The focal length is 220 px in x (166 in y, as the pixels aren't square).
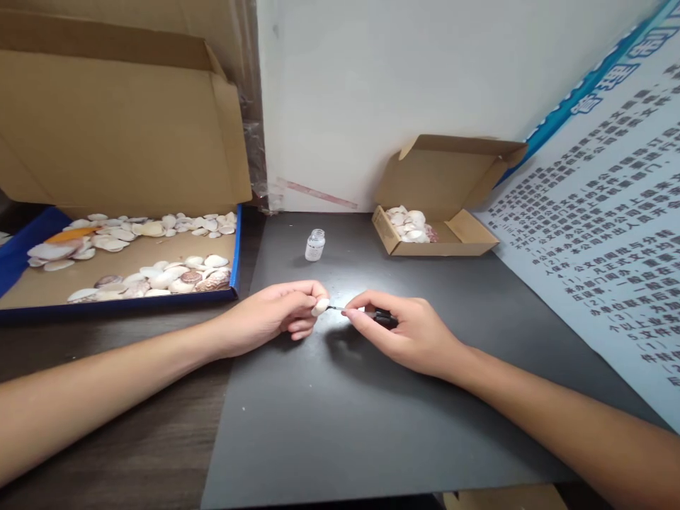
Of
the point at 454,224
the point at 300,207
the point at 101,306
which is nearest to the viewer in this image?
the point at 101,306

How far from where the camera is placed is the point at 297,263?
32.8 centimetres

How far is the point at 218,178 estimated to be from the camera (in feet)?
1.036

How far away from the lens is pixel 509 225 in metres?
0.408

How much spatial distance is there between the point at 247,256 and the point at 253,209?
0.141 m

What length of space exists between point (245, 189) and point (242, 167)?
39mm

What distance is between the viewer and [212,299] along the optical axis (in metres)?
0.245

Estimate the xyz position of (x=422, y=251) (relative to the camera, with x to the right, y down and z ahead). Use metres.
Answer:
(0.128, -0.008, 0.370)

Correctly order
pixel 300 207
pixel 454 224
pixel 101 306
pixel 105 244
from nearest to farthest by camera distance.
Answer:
1. pixel 101 306
2. pixel 105 244
3. pixel 300 207
4. pixel 454 224

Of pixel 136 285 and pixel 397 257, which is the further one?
pixel 397 257

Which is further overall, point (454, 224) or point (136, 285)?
point (454, 224)

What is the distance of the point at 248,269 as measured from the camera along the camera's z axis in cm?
30.3

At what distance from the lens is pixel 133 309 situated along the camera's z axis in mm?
230

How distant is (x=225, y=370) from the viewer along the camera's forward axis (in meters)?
0.208

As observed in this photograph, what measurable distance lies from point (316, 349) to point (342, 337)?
34mm

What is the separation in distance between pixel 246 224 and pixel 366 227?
22.1 centimetres

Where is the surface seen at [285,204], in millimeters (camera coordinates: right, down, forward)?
(-101, -121, 394)

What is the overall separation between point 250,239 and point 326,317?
0.647 feet

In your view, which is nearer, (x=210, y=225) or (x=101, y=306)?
(x=101, y=306)

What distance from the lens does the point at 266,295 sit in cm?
20.5

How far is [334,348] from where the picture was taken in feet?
0.795

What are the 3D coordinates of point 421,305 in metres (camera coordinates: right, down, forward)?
(0.072, 0.060, 0.212)

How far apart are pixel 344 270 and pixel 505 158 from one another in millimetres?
338
